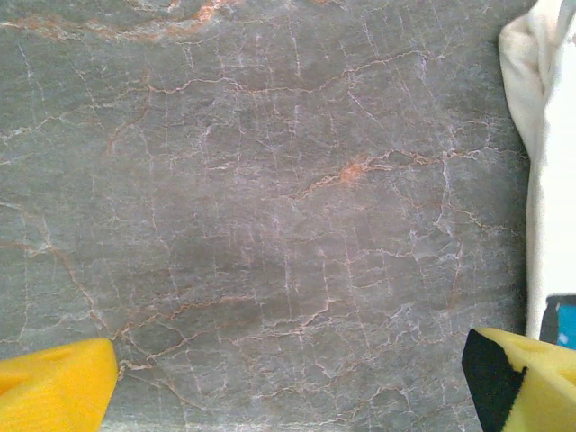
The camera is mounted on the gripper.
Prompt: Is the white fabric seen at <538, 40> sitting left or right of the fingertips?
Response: Right.

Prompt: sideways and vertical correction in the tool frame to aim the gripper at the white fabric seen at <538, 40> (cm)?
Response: Right: 16 cm, up: 8 cm.

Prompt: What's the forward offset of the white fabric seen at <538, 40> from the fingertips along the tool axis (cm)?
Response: 18 cm.

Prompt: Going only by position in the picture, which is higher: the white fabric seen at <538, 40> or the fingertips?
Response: The white fabric seen at <538, 40>.

